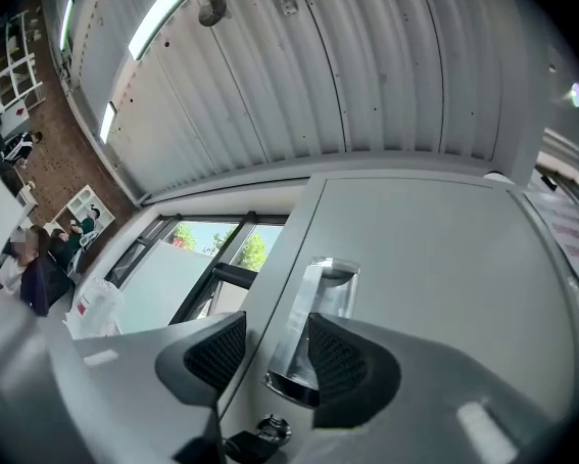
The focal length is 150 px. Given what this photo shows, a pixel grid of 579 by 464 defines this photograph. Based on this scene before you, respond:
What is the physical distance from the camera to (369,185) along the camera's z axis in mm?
187

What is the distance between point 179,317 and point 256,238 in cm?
91.7

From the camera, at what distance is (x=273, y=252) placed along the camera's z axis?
151mm

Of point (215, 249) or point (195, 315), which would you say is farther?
point (215, 249)

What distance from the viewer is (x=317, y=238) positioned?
0.483 ft

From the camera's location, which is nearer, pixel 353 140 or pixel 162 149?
pixel 353 140

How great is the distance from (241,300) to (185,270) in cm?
80.3

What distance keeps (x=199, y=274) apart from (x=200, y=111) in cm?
160.1

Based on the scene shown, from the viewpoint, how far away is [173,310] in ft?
3.387

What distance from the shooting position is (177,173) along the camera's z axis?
1.977m

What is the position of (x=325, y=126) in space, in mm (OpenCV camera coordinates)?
(279, -796, 1040)

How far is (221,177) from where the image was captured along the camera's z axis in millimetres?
1605

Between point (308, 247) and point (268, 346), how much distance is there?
88 mm

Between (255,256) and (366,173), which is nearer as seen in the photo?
(366,173)

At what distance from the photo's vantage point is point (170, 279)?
1.312 metres

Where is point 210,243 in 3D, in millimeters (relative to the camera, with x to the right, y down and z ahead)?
(-882, 129, 1604)

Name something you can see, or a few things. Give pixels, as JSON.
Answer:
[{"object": "handle", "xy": [312, 308]}, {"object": "key", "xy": [260, 441]}]

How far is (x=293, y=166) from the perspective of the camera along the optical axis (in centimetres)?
119.2
